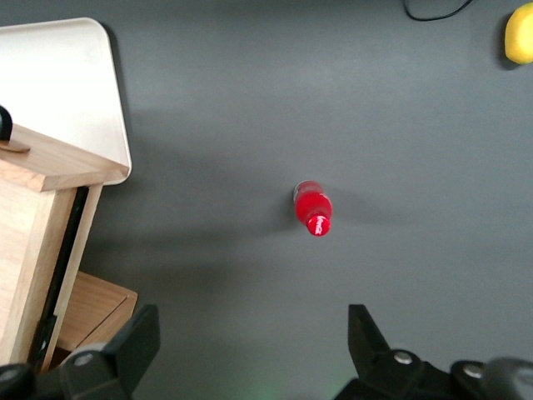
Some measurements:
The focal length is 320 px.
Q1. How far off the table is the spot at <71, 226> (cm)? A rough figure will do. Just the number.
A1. 24

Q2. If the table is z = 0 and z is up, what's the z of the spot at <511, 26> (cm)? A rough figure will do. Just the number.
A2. 2

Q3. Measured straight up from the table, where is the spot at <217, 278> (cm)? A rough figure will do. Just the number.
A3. 0

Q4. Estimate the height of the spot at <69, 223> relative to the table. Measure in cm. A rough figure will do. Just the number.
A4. 24

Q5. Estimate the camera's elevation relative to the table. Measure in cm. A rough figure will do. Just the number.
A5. 56

